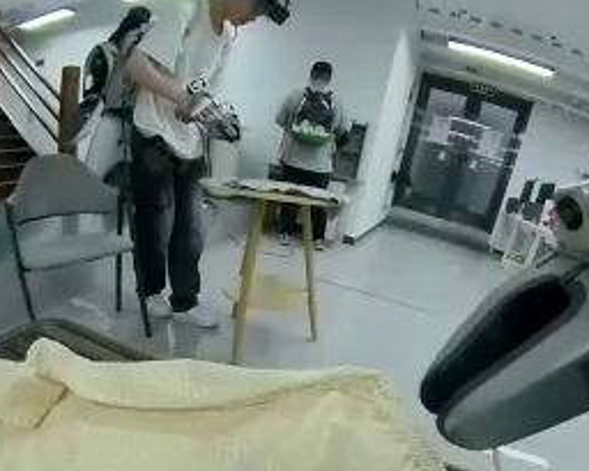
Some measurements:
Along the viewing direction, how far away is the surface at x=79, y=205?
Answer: approx. 1.5 m
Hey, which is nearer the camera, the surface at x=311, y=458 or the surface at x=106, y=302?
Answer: the surface at x=311, y=458
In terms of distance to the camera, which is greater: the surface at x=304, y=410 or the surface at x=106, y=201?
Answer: the surface at x=106, y=201
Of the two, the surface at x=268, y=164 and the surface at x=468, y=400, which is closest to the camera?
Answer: the surface at x=468, y=400
